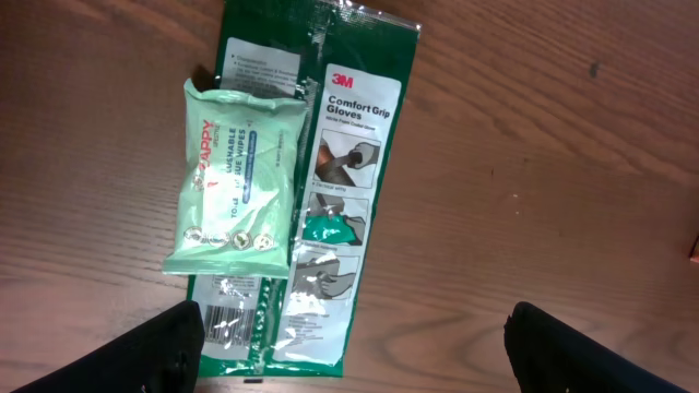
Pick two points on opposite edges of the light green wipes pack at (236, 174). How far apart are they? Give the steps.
Real span ≈ 12.4 cm
Endpoints: (225, 273), (246, 94)
Apparent span = √((246 − 225)² + (273 − 94)²) = 180 px
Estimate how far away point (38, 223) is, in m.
0.235
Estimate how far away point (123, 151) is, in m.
0.240
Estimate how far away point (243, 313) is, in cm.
27.4
